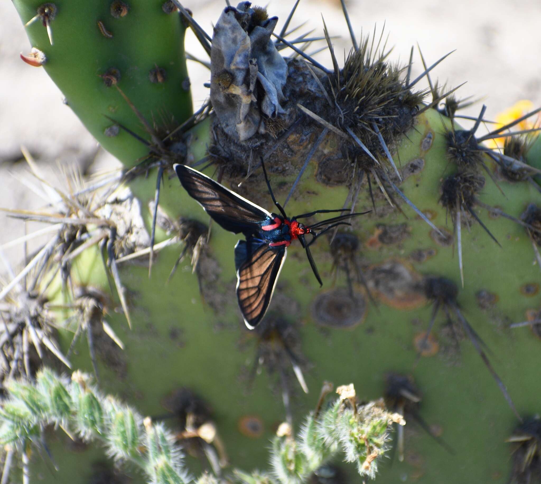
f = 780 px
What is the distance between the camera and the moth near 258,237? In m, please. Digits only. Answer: 0.134
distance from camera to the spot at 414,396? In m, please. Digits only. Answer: 0.153
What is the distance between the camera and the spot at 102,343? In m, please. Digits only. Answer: 0.162
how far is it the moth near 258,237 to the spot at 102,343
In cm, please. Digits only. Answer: 4.9
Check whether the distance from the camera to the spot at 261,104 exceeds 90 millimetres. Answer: Yep
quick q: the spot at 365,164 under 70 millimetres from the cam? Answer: Nope
